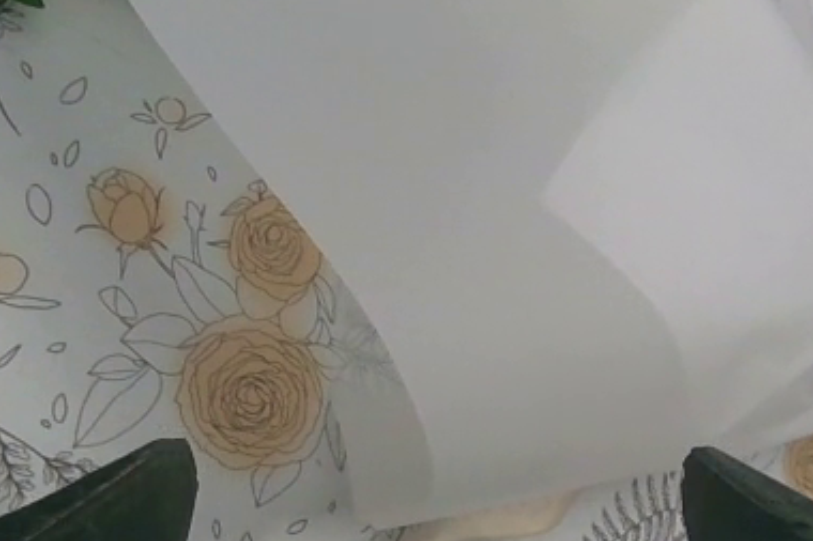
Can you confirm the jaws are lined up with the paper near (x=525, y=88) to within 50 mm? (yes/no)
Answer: yes
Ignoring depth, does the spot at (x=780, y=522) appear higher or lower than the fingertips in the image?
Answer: lower
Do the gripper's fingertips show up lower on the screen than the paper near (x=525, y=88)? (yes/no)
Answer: yes
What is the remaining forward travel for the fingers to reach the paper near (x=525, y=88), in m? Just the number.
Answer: 0.076
